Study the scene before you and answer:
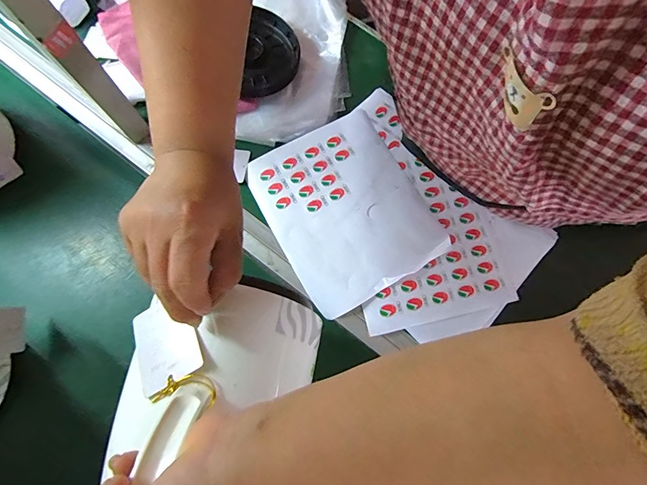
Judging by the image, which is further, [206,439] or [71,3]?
[71,3]

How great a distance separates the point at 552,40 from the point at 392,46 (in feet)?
0.465

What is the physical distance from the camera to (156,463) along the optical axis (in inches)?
8.29

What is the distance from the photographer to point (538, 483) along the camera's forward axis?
16.0 cm

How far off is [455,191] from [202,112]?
0.341m

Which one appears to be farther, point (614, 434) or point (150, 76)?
point (150, 76)

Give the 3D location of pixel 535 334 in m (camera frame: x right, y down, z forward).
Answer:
(0.114, 0.050, 0.198)

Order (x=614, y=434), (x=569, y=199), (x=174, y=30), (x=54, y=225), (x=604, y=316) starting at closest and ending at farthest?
(x=614, y=434)
(x=604, y=316)
(x=174, y=30)
(x=569, y=199)
(x=54, y=225)

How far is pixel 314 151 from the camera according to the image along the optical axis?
48.4 cm

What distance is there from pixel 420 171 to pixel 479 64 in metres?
0.241

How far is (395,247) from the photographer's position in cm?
45.4

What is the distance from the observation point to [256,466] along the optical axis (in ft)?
0.572

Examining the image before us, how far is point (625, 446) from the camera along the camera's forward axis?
0.492 feet

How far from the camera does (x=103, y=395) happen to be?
42.7cm

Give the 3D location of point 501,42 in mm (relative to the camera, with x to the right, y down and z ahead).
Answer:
(111, -124, 227)

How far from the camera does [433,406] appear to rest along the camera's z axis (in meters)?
0.179

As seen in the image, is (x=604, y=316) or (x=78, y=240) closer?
(x=604, y=316)

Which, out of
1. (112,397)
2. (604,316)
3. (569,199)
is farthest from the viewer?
(112,397)

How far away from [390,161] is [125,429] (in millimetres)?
407

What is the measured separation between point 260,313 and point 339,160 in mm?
262

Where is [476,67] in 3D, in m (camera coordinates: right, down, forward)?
(0.105, -0.120, 0.252)

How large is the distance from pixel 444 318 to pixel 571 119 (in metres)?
0.269

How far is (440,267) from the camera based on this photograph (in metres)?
0.452
